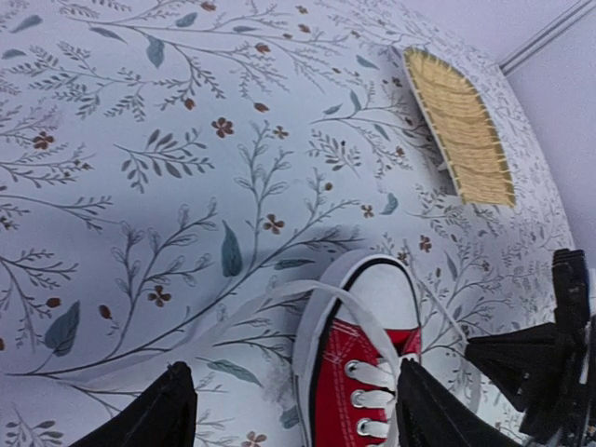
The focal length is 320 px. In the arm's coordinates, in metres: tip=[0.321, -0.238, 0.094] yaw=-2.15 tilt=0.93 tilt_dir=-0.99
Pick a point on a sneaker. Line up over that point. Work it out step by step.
Sneaker: pixel (350, 353)
Going straight down, the gripper lands at: (223, 360)
Offset right in the picture ≈ 0.055 m
Offset up in the picture ≈ 0.006 m
Picture right, in the arm's axes = (cos(yaw), sin(yaw)) = (cos(-2.15), sin(-2.15)) = (-0.547, -0.837)
Picture up, in the arm's axes = (-sin(yaw), cos(yaw)) = (0.837, -0.547)
Move = offset right × picture right + offset up × picture up = 0.055 × (-0.547, -0.837) + 0.006 × (0.837, -0.547) = (-0.025, -0.049) m
Target = tip + move = (0.321, -0.238) + (-0.025, -0.049) = (0.296, -0.287) m
Length of the move = √((-0.025)² + (-0.049)²) = 0.055 m
Lined up before the move (within 0.02 m)? 0.055 ≥ 0.02, so no
